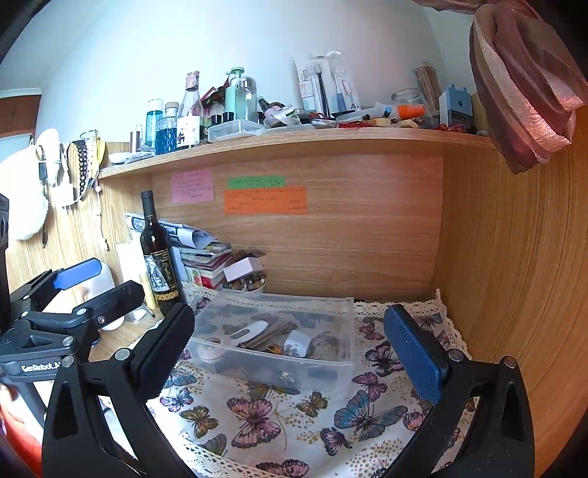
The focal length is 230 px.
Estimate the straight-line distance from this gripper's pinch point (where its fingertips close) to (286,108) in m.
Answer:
0.231

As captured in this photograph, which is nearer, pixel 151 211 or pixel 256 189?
pixel 151 211

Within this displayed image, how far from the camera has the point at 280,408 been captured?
9.61 inches

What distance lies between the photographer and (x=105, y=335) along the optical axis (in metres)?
0.364

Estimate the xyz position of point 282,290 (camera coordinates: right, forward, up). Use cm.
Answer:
(-1.6, 57.2, -11.9)

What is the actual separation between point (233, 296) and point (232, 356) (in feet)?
0.576

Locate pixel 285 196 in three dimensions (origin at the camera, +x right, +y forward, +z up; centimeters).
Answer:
(-0.7, 50.5, 10.5)

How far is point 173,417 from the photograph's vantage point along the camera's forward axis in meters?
0.210

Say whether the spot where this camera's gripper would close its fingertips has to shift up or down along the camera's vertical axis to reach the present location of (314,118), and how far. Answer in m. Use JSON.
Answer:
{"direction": "up", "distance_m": 0.206}

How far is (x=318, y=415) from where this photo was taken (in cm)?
23.1

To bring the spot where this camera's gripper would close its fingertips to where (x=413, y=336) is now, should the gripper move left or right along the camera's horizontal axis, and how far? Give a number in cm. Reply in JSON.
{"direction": "right", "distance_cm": 5.0}

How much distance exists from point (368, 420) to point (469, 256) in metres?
0.299

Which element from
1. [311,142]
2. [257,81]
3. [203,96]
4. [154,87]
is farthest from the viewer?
[154,87]

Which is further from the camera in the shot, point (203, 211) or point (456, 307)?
point (203, 211)

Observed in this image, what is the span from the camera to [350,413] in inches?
8.93

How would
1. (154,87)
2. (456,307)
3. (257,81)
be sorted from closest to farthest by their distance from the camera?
(456,307), (257,81), (154,87)

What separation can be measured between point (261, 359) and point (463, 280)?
354mm

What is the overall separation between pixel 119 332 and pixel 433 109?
78.9 cm

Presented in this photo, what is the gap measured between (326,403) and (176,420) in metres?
0.207

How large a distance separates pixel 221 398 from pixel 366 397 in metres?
0.204

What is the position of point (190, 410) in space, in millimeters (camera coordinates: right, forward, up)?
(-135, 228, -230)

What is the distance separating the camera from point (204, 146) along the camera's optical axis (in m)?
0.292

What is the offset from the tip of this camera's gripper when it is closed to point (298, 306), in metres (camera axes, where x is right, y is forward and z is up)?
(0.022, 0.363, -0.102)

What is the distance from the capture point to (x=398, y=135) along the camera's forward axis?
8.88 inches

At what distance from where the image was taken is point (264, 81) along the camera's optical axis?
44.8 cm

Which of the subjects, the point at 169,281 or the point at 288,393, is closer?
the point at 288,393

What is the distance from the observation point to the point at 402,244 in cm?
46.6
